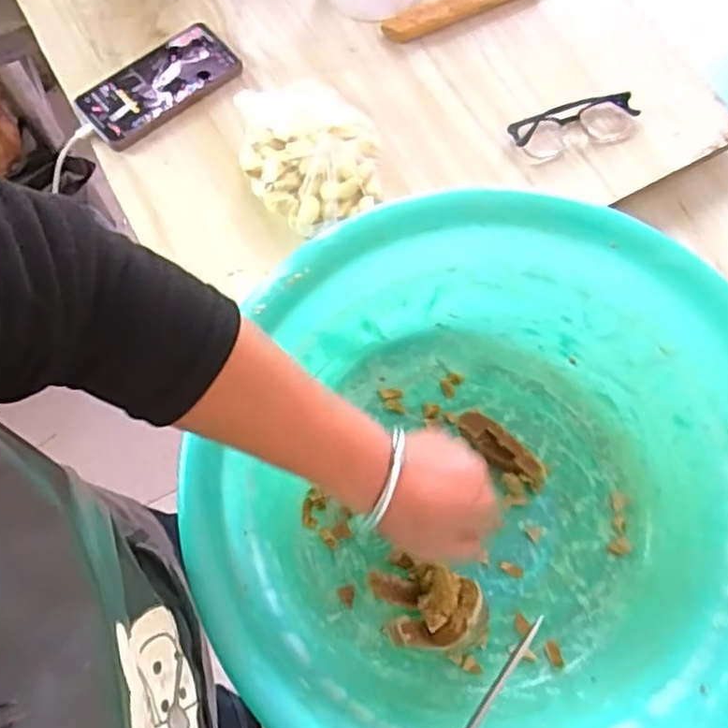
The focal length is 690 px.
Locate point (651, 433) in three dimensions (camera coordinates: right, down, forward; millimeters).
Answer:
(248, 60, 599)

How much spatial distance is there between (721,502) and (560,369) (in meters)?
0.18

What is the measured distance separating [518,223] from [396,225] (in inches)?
3.73

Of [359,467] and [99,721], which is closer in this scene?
[99,721]

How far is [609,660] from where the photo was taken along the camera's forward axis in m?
0.55

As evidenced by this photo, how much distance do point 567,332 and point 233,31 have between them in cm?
47.7

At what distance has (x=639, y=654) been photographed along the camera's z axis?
53.0 cm

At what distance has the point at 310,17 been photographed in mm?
748

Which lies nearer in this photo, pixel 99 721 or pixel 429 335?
pixel 99 721

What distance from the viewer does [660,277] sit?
515 mm

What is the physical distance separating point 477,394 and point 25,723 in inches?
19.57

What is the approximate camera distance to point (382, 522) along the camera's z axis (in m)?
0.44

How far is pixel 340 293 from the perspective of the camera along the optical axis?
55.0 cm

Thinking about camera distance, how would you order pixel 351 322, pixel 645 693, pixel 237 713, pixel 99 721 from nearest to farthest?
pixel 99 721, pixel 645 693, pixel 351 322, pixel 237 713

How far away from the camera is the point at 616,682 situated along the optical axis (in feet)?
1.70

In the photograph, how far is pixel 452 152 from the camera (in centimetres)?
71.1

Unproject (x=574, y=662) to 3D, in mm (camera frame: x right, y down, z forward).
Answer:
(168, 239, 557)

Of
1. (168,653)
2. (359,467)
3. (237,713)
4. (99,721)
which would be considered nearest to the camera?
(99,721)

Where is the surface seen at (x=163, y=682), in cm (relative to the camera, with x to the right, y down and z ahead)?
(-9.9, 15.7, 34.3)

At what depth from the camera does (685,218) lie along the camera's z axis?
2.316 ft

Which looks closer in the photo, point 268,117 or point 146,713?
point 146,713

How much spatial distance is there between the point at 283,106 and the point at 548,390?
14.35 inches

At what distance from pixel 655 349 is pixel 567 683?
274 mm
